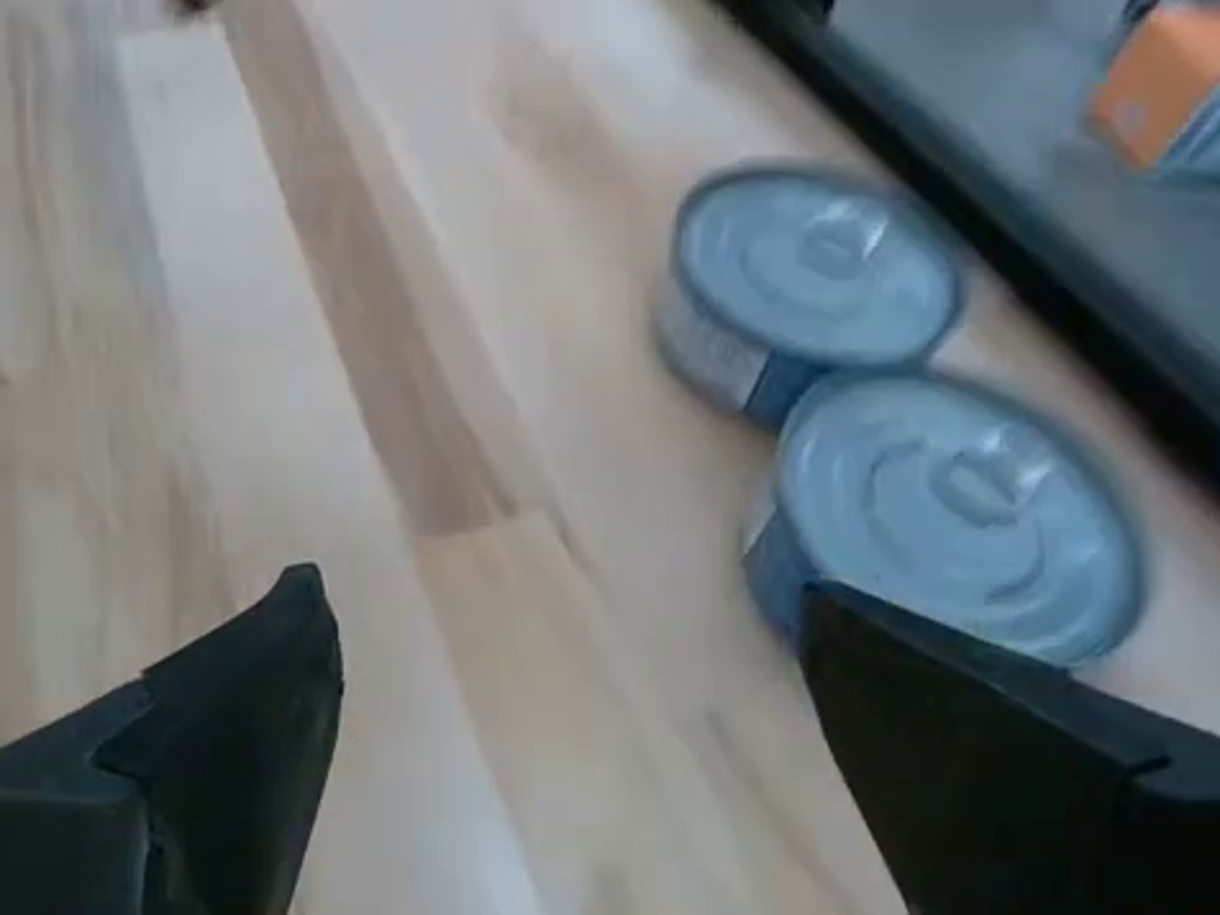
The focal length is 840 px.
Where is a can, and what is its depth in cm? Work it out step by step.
Location: (813, 293)
Opposite edges: (672, 269), (947, 333)
Apparent size = √((947 - 672)² + (333 - 269)²) = 282 px
Real size ≈ 7.5 cm
Distance = focal length × real size / apparent size = 840 × 7.5 / 282 = 22.3 cm
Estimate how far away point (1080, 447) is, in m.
0.201
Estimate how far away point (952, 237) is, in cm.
30.6
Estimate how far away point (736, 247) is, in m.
0.240
